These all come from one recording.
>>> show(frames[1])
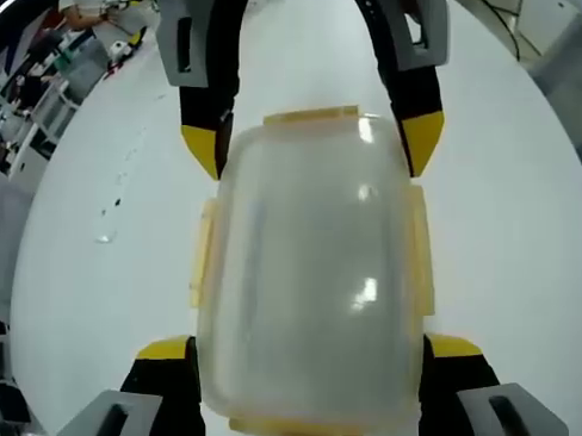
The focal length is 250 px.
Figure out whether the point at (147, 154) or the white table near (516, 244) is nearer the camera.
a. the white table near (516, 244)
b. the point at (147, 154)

a

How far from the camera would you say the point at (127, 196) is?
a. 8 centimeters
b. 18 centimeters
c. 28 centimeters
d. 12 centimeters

c

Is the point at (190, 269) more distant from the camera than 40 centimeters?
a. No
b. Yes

a

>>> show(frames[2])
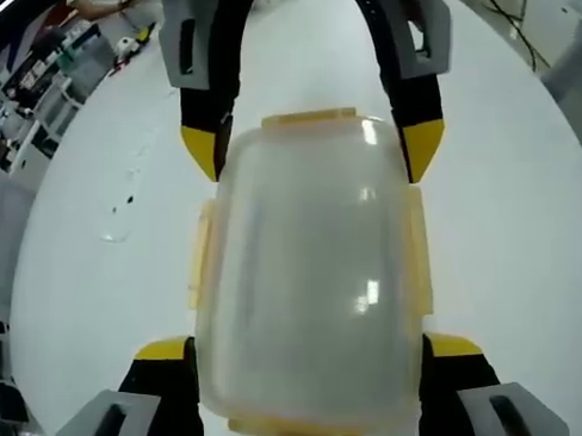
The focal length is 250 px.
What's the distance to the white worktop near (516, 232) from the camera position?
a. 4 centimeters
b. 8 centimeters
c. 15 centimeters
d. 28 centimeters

c

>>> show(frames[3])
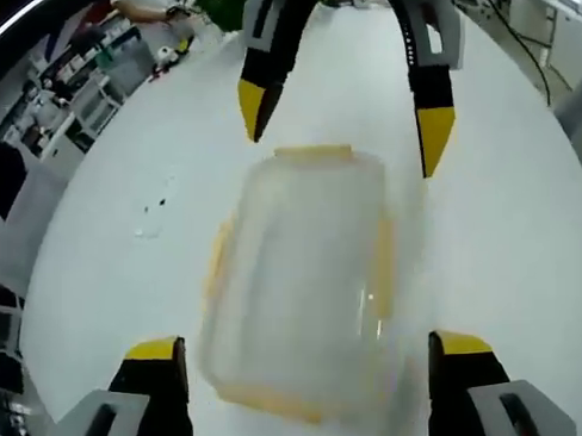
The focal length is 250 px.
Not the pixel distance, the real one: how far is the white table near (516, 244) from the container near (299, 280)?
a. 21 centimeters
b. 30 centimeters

a

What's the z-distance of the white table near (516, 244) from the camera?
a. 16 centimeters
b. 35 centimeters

a

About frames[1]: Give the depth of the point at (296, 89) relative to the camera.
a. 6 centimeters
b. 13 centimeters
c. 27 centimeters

c

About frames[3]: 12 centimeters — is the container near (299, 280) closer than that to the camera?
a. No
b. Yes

a

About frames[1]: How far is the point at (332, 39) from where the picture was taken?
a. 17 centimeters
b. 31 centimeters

b

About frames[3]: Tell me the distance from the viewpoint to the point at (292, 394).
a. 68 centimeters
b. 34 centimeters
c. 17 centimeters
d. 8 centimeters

c

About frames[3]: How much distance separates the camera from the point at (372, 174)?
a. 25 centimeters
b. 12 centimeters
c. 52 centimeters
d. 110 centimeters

a

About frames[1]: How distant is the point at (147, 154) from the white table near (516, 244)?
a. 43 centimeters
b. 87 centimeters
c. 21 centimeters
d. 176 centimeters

a

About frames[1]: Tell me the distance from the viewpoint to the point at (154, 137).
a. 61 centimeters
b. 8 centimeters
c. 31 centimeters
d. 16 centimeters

c

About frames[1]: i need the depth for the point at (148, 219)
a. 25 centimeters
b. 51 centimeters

a

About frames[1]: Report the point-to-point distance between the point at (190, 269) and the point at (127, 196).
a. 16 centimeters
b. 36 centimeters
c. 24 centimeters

a

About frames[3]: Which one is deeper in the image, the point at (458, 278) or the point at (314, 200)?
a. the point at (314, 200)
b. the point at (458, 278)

a

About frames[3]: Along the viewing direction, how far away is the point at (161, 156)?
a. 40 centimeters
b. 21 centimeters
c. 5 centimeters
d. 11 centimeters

a

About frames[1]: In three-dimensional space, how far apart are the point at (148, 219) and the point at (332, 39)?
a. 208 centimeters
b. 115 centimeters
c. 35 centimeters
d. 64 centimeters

c

